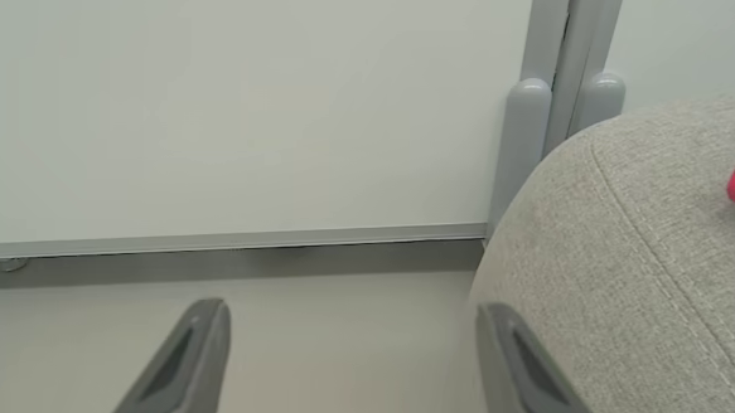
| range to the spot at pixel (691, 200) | 248 mm |
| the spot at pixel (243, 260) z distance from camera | 730 mm |
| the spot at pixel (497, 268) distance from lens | 337 mm |
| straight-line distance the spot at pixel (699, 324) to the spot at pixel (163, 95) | 478 mm |
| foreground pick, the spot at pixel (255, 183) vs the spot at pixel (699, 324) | the spot at pixel (699, 324) |
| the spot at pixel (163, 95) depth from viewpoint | 560 mm |
